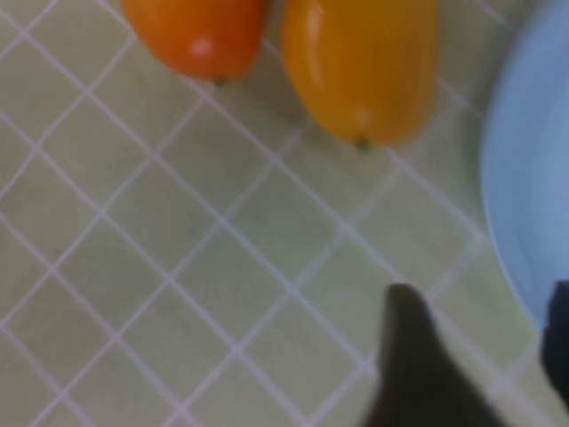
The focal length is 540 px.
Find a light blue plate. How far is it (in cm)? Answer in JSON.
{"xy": [526, 133], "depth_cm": 25.4}
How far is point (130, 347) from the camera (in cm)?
28.9
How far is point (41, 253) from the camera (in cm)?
29.8
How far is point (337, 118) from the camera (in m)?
0.229
